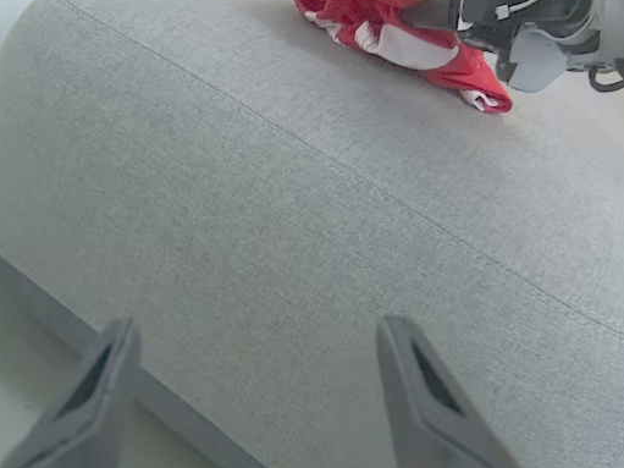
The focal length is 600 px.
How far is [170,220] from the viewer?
41.9 centimetres

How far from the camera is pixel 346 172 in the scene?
1.313 ft

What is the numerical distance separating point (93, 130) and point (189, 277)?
0.132 meters

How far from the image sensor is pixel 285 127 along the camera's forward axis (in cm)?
41.4

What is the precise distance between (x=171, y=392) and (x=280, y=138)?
0.218 meters

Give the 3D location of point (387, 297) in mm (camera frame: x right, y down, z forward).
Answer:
(48, 40, 375)

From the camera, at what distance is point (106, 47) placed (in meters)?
0.442

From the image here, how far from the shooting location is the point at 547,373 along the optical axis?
36.0 centimetres

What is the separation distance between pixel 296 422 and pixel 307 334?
71 millimetres

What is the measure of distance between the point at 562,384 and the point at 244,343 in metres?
0.206

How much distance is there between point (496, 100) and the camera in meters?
0.500

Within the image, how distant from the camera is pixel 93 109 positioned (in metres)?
0.435

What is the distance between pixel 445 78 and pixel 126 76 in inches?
9.57

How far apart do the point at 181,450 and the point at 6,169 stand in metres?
0.295

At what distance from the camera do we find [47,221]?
18.36 inches

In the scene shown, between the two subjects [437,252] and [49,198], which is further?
[49,198]

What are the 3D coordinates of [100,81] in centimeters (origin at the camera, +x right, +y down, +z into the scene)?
(-15.4, -11.1, 43.5)

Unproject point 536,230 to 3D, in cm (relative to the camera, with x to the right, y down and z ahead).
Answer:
(14.4, -0.1, 39.8)

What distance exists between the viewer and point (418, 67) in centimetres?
49.0

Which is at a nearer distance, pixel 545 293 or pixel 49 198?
pixel 545 293

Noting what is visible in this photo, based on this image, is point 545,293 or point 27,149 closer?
point 545,293
